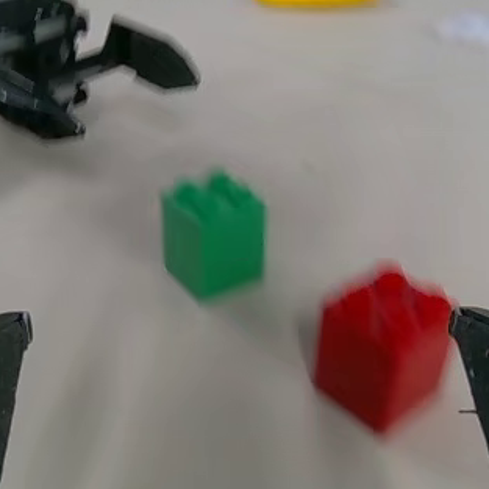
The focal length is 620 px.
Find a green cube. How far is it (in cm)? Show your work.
Location: (214, 216)
Edges: (212, 174), (216, 294)
Size in the image = √((216 - 212)² + (294 - 174)²) = 120 px
Physical size ≈ 4.9 cm
Depth = focal length · physical size / size in the image = 620 · 4.9 / 120 = 25.3 cm
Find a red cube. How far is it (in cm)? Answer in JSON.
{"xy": [385, 330], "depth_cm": 18.1}
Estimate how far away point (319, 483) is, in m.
0.18
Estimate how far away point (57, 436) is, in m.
0.20
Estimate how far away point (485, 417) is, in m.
0.09
